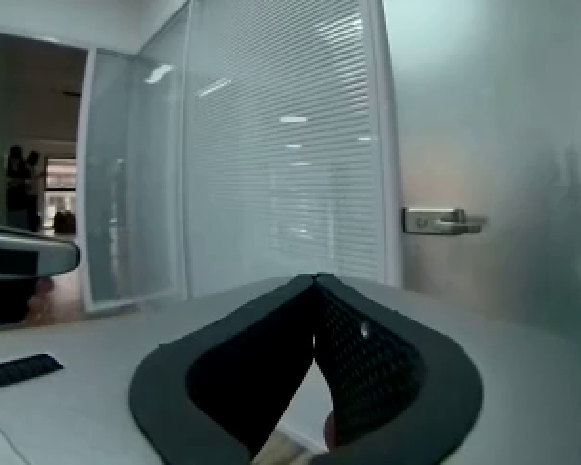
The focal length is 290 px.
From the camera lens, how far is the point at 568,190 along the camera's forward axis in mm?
460

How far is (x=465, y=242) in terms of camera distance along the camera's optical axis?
25.51 inches

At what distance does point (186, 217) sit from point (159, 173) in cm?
45.5

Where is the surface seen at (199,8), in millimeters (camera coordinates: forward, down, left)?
(1235, -1192, 536)

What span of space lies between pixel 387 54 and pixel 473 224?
501mm

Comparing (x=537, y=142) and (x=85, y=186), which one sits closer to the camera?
(x=537, y=142)

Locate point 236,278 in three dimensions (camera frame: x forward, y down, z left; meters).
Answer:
(1.324, 0.207, 0.239)

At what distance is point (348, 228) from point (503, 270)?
422 mm

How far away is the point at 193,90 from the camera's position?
1.352 m

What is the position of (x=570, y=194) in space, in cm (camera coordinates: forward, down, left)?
(45.9, -3.3, -57.8)

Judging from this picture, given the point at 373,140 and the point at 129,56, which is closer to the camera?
the point at 373,140

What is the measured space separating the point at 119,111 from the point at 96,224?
967mm

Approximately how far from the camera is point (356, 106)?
74.2 centimetres

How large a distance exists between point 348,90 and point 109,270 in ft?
8.180

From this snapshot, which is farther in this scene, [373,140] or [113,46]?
[113,46]

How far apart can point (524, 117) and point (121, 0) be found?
2.919 m

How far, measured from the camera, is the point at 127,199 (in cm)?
235.3

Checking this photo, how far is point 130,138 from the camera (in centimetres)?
217.2

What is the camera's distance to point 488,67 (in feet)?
1.642

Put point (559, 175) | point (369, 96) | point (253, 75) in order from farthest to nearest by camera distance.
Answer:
point (253, 75)
point (369, 96)
point (559, 175)

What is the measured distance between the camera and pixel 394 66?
0.655 meters

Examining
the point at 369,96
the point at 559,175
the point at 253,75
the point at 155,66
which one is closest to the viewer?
the point at 559,175

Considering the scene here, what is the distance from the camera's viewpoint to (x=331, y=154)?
0.836 m
